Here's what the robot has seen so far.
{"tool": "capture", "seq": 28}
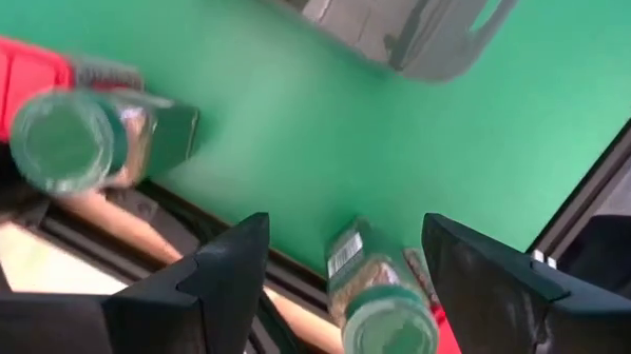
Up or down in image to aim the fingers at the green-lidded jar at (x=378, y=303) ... Down
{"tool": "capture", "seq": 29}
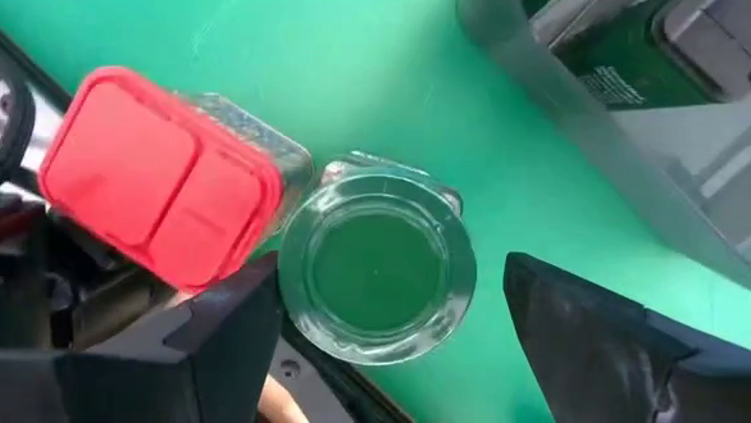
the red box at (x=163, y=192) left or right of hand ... Left
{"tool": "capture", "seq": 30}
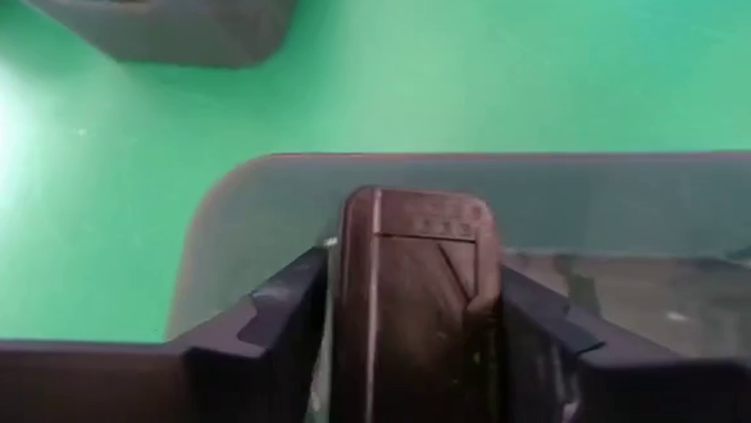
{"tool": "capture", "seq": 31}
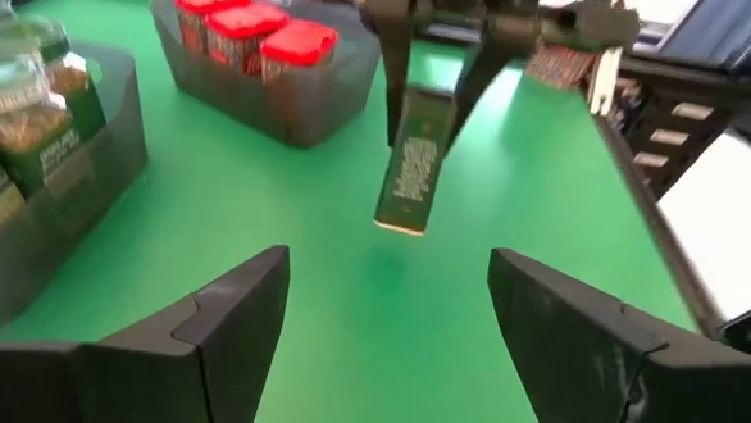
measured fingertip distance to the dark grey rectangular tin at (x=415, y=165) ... 5.0 inches
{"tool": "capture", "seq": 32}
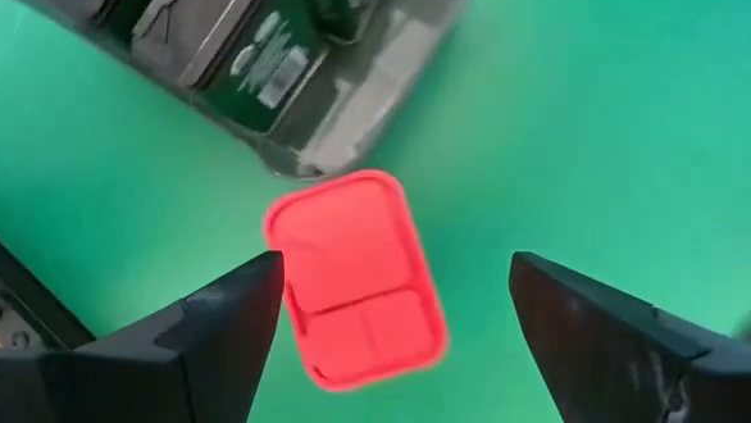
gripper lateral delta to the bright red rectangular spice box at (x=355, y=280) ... Left 0.3 inches
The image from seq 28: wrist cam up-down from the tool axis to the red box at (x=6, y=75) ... Up 1.6 inches
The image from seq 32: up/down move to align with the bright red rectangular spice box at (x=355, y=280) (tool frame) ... Down 0.7 inches
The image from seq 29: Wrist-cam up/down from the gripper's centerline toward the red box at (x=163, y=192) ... Up
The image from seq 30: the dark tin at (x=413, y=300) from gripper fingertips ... 1.0 inches
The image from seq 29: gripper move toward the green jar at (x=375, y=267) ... Left 0.1 inches / up 0.2 inches / back 0.4 inches
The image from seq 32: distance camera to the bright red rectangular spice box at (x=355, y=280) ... 5.5 inches
